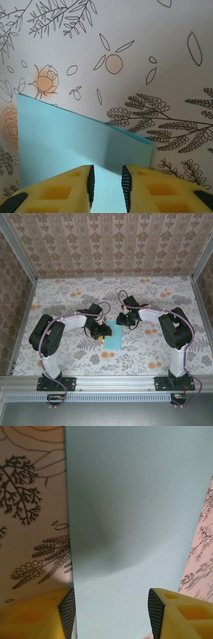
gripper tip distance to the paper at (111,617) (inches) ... 2
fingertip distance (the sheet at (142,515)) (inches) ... 2
